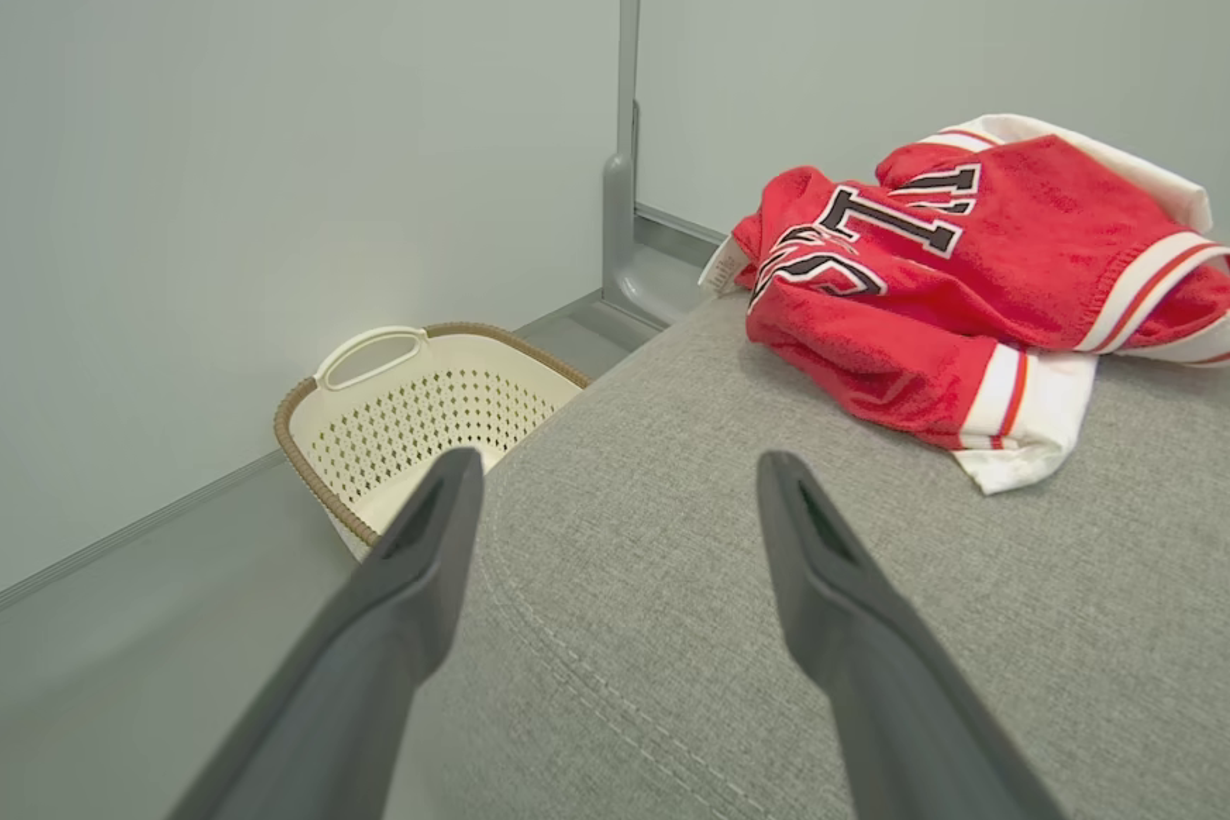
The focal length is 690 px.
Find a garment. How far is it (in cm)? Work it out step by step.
Pixel: (946, 279)
Edges: (815, 381), (1176, 176)
Apparent size = sqrt((1176 - 815)**2 + (381 - 176)**2) = 415 px
Real size ~ 17.0 cm
Distance from the camera = focal length * real size / apparent size = 690 * 17.0 / 415 = 28.3 cm
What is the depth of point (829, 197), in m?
0.308
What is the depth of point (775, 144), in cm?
91.5
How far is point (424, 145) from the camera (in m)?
0.600
